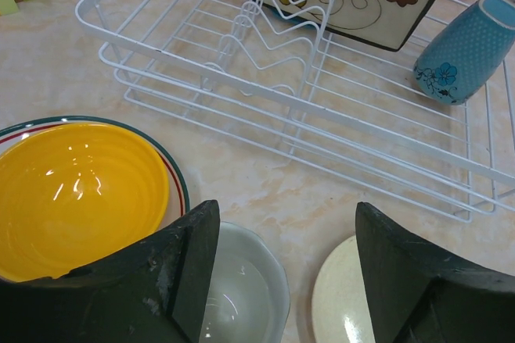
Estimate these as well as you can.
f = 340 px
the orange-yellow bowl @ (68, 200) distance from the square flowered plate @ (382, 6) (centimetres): 37.1
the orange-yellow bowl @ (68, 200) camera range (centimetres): 25.0
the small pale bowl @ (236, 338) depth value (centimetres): 25.1
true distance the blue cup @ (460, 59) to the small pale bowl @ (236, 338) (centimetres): 35.9
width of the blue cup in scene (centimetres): 7.2
